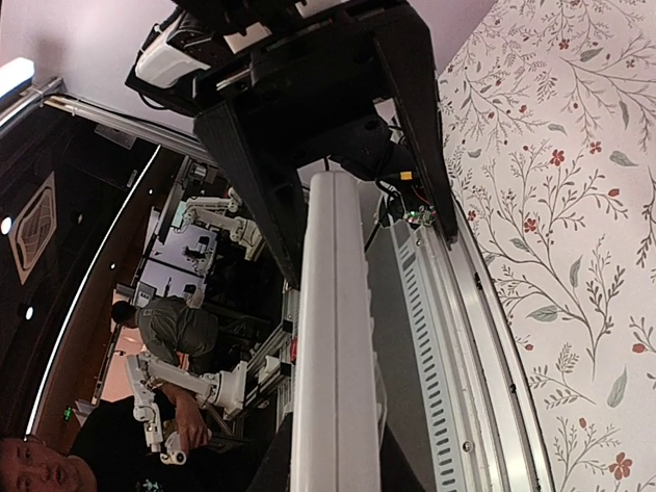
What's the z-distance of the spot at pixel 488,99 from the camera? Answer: 435 millimetres
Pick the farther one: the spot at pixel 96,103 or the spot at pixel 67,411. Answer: the spot at pixel 67,411
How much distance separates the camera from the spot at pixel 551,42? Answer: 337 millimetres
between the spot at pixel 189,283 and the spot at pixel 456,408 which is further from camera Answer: the spot at pixel 189,283
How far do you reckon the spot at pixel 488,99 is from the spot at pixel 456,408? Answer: 399 millimetres
